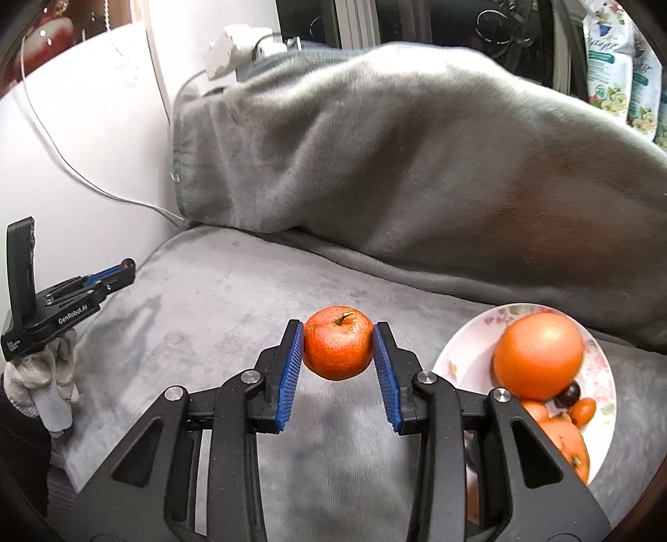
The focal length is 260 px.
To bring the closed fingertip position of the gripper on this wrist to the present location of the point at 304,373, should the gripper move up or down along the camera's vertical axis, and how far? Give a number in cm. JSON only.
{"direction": "down", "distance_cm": 5.3}

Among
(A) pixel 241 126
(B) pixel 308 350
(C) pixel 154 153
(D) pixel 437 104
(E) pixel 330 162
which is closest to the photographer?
(B) pixel 308 350

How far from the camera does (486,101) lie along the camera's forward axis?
11.9 cm

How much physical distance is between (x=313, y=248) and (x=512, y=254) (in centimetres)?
21.1

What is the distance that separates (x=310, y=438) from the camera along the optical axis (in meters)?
0.154

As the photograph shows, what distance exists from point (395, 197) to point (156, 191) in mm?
367

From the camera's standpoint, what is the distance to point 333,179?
0.699ft

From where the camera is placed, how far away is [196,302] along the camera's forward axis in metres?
0.264

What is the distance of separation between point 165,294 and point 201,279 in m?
0.058

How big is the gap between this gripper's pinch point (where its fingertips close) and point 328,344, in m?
0.020

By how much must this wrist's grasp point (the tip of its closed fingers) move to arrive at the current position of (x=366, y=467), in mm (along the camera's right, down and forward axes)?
(20, 103, 5)

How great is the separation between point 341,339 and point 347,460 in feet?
0.352

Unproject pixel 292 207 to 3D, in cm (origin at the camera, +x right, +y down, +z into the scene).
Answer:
(-4.3, -5.7, 25.6)

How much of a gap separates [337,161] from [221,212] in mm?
220

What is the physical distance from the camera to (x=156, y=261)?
13.08 inches

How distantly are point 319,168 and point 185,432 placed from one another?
0.206 metres

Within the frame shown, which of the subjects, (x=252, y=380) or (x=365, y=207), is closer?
(x=252, y=380)

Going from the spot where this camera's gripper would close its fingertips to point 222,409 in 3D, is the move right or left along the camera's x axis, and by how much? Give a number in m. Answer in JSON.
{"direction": "left", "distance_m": 0.032}

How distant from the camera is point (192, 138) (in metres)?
0.285

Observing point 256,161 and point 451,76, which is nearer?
point 451,76

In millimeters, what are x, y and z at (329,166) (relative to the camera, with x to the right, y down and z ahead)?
(-4, -81, 205)

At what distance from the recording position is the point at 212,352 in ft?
0.709

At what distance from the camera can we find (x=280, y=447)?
150mm

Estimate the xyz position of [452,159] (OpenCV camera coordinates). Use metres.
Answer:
(0.084, -0.075, 0.159)

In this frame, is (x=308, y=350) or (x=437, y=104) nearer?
(x=308, y=350)

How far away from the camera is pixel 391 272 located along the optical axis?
0.261 meters

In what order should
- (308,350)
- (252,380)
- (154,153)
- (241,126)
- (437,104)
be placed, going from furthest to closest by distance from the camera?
(154,153) → (241,126) → (437,104) → (308,350) → (252,380)
